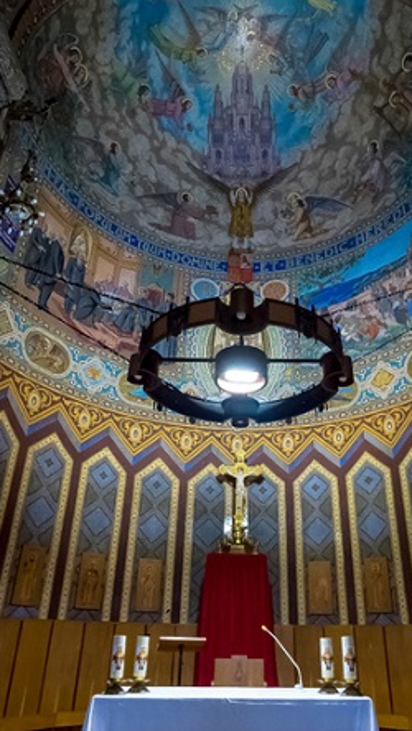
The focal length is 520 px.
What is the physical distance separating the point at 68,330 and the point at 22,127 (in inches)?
138

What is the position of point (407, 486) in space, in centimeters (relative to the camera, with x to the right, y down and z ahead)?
(369, 222, 910)

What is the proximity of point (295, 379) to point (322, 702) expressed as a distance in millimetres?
8487

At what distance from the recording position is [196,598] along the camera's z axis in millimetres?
9508

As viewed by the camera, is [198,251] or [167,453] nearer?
[167,453]

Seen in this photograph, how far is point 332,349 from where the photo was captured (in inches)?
168

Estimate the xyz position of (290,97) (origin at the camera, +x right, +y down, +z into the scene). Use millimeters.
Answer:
(1996, -6157, 12341)

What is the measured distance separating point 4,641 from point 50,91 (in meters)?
9.81

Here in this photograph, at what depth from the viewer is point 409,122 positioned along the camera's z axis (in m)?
10.9

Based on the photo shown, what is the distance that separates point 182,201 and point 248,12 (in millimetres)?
4073

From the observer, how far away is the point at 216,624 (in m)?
7.17

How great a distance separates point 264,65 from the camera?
39.9 ft

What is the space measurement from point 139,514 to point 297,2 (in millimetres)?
10921

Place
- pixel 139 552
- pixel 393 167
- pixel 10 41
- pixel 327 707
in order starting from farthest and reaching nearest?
pixel 393 167, pixel 139 552, pixel 10 41, pixel 327 707

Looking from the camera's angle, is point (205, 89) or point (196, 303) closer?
point (196, 303)

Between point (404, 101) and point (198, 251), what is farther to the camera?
point (198, 251)

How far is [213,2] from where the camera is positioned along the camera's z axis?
1130 centimetres

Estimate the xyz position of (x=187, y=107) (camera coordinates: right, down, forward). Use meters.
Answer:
(-0.40, -5.95, 12.53)

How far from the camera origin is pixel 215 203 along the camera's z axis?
1323cm

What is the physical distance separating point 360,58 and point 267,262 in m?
4.65

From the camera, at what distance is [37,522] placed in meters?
8.78

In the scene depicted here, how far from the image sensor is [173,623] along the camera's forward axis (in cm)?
917

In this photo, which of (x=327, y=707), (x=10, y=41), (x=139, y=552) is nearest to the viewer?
(x=327, y=707)
